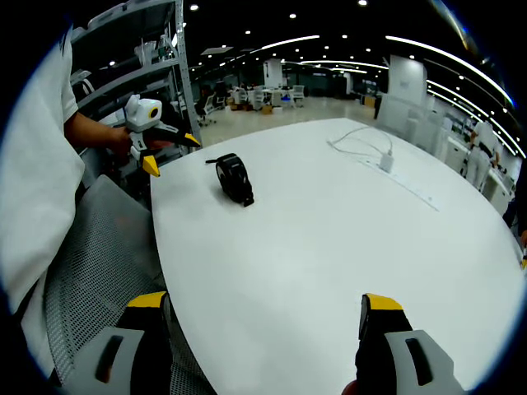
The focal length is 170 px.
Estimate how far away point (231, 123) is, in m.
3.394
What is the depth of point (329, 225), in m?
0.285
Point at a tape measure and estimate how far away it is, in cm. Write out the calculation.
Location: (235, 178)
Edges: (220, 156), (250, 204)
Size in the image = √((250 - 220)² + (204 - 156)²) = 57 px
Actual size ≈ 11.6 cm
Distance from the camera = focal length · actual size / size in the image = 170 · 11.6 / 57 = 34.6 cm
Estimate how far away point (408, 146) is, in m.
0.579
